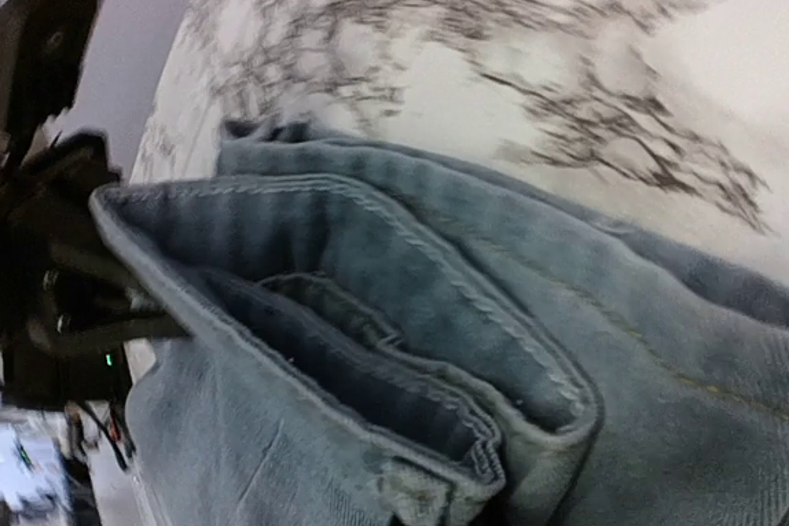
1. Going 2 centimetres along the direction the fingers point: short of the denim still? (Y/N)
Y.
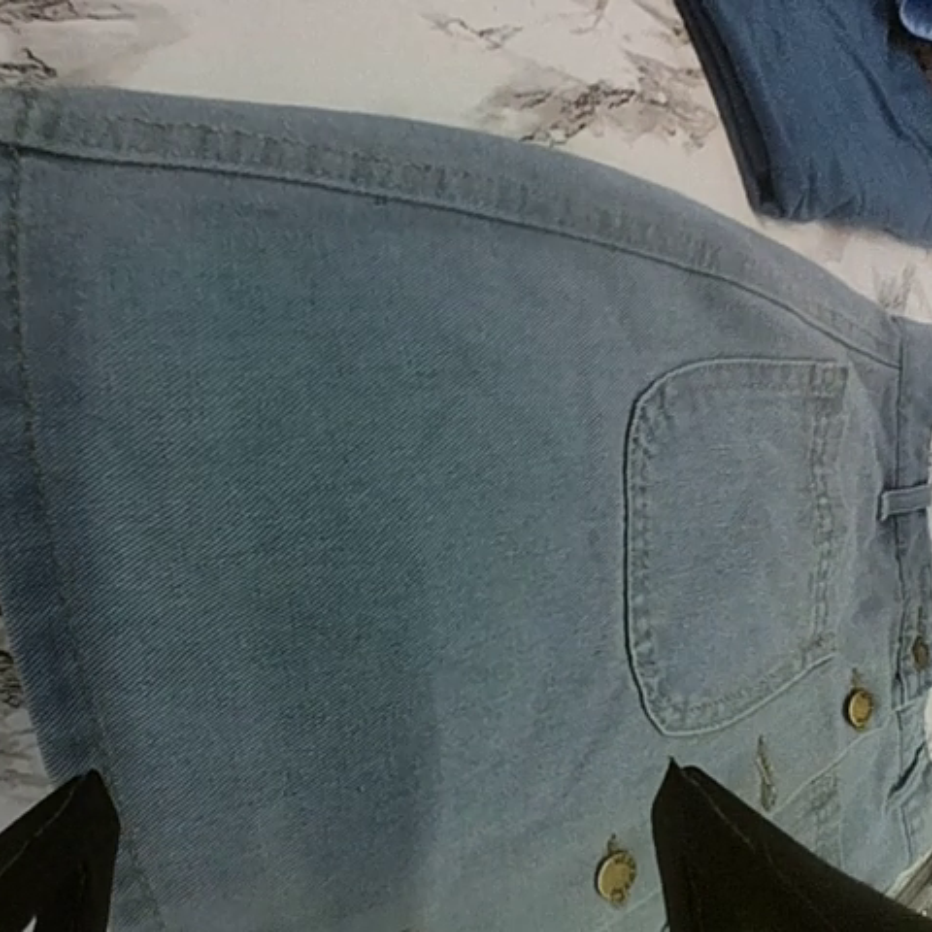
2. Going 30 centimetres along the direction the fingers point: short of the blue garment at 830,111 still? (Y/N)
N.
